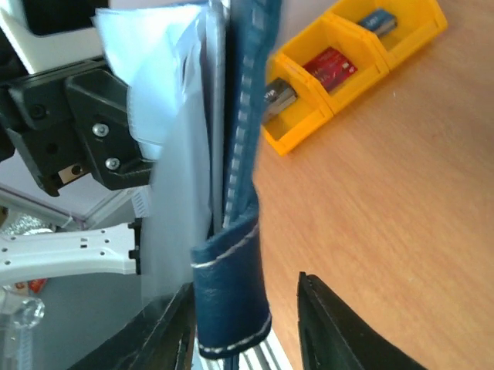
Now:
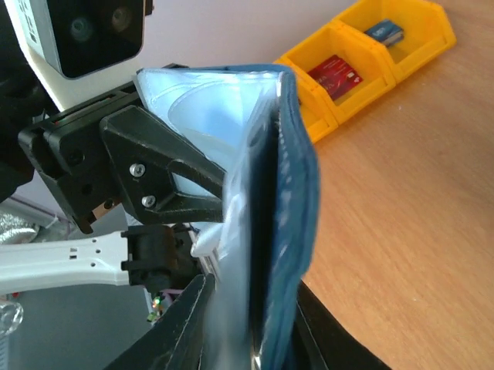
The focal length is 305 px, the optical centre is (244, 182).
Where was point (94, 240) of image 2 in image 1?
[103, 231]
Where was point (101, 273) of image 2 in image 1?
[110, 261]
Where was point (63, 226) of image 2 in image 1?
[78, 225]
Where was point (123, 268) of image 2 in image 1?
[130, 257]
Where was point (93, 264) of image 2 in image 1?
[102, 253]
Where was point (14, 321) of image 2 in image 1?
[36, 315]
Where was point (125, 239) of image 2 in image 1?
[132, 230]
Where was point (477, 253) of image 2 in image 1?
[471, 231]
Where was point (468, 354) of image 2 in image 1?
[463, 329]
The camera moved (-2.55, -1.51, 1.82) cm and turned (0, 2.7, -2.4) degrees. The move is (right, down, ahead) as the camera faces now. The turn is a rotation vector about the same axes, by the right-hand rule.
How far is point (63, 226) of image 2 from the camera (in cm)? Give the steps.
Match in image 1: (78, 225)
Lens distortion: small
Corrected for the turn = (78, 225) rotated by (0, -2.7, 2.4) degrees = (57, 219)
Disparity in y = 219 - 226 = -7 px, too small to triangulate
Estimated depth ≈ 70.1 cm
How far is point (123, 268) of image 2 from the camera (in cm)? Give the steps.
Match in image 1: (130, 257)
Lens distortion: small
Corrected for the turn = (130, 257) rotated by (0, -2.7, 2.4) degrees = (110, 253)
Disparity in y = 253 - 268 = -15 px
Pixels from centre = 253 - 182 = 71 px
Depth = (focal length × move down - pixels from centre × move ahead) / disparity = (305 × (-1.51) - 71 × 1.82) / (-15) = (-460.55 - 129.22) / (-15) = -589.77 / (-15) = 39.3 cm
